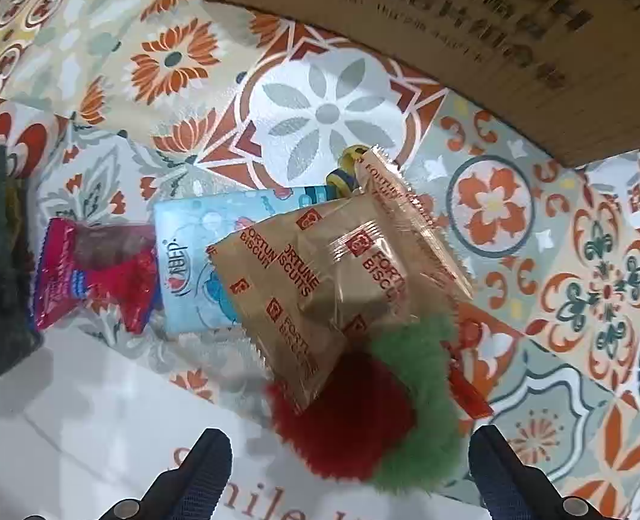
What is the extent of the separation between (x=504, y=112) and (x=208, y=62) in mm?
149

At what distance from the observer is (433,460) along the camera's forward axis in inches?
4.06

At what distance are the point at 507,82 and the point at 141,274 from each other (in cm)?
17.7

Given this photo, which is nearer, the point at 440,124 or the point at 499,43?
the point at 499,43

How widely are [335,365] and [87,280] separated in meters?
0.11

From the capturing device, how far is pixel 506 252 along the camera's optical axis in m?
0.17

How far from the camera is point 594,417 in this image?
0.549ft

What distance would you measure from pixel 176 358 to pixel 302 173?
10.5 cm

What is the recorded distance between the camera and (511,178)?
0.558 ft

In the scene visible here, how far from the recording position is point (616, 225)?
17.1cm

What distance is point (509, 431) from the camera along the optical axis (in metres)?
0.17

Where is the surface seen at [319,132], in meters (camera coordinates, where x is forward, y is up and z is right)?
(0.169, 0.060, -0.001)

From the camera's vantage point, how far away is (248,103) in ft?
0.55

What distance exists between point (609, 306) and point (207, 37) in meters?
0.27

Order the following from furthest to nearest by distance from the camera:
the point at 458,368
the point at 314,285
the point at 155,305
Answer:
the point at 458,368 → the point at 155,305 → the point at 314,285

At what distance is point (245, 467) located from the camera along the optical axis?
0.16 meters

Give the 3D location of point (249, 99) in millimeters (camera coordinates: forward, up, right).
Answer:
(169, 80, -35)

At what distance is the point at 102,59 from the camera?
169 millimetres

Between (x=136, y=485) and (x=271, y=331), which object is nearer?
(x=271, y=331)

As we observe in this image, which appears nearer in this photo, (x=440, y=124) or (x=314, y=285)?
(x=314, y=285)

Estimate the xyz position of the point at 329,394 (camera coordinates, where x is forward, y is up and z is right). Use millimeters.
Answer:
(111, -42, 3)

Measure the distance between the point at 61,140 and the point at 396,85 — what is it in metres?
0.18

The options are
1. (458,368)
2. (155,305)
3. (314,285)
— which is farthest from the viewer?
(458,368)
